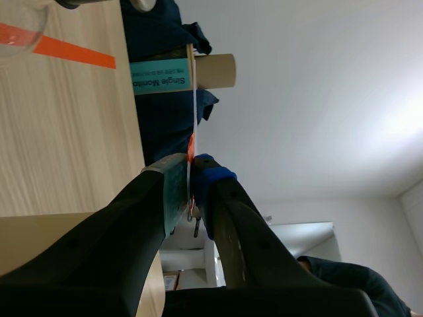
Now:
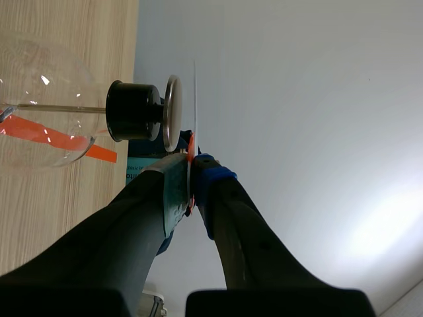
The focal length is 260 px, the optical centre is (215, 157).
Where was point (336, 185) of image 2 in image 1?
[368, 71]
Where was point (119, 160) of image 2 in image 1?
[120, 65]
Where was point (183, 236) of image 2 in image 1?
[208, 142]
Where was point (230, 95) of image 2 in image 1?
out of view
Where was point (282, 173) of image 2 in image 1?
[306, 63]
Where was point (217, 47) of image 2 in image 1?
out of view
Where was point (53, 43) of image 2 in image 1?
out of view
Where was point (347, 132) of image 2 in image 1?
out of view
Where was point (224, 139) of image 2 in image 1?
[238, 30]
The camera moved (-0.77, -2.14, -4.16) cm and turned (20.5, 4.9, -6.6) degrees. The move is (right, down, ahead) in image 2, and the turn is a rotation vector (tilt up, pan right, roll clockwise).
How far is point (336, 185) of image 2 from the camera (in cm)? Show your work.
Same point in image 1: (368, 71)
Lens distortion: small
Without the rotation = (368, 71) rotated by (-20.5, -4.9, 6.6) degrees = (337, 184)
Shift in x = 337 − 336 = 1 px, too small to triangulate
Depth ≈ 126.5 cm
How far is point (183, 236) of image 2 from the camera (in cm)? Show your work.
Same point in image 1: (208, 142)
Lens distortion: small
Without the rotation = (208, 142) rotated by (-20.5, -4.9, 6.6) degrees = (181, 235)
Shift in x = 181 − 183 = -2 px, too small to triangulate
Depth ≈ 157.1 cm
